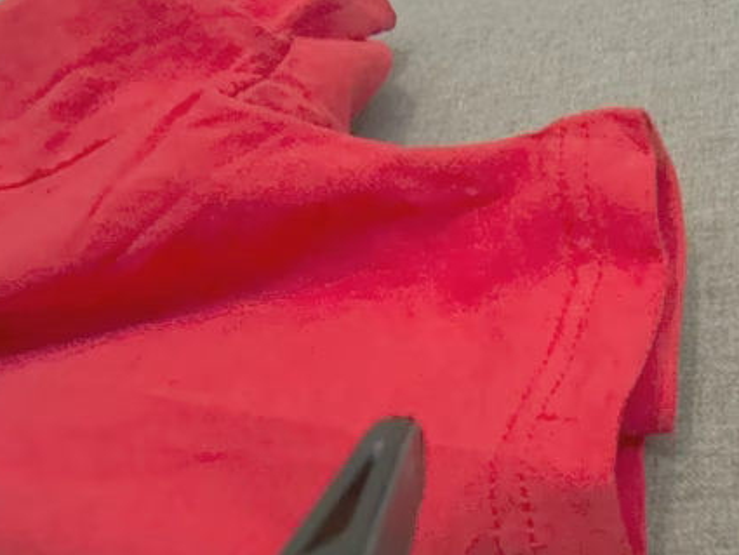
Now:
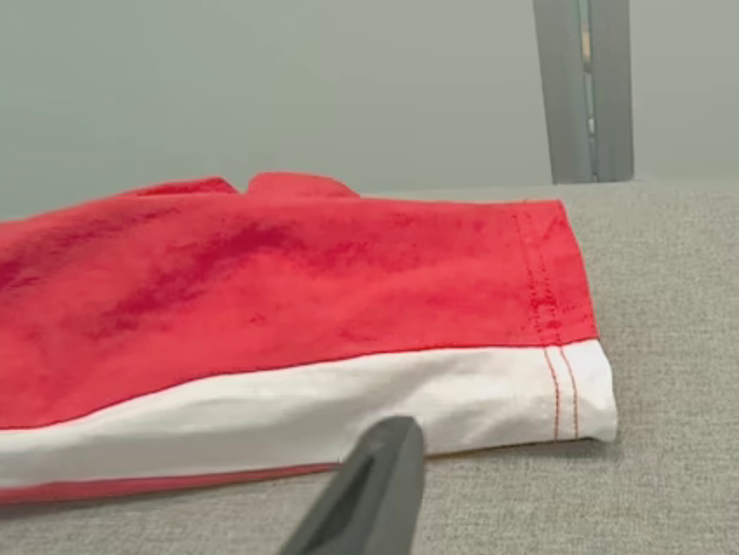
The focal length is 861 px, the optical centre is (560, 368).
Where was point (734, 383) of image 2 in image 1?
out of view
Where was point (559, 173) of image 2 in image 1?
out of view
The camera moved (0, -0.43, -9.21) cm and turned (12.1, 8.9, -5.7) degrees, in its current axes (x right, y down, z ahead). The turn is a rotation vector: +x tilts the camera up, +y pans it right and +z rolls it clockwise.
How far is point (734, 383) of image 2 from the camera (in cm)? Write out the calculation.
In image 1: out of view, so can't triangulate
Estimated depth ≈ 28.0 cm
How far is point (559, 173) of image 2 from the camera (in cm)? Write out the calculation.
In image 1: out of view, so can't triangulate
Estimated depth ≈ 75.1 cm
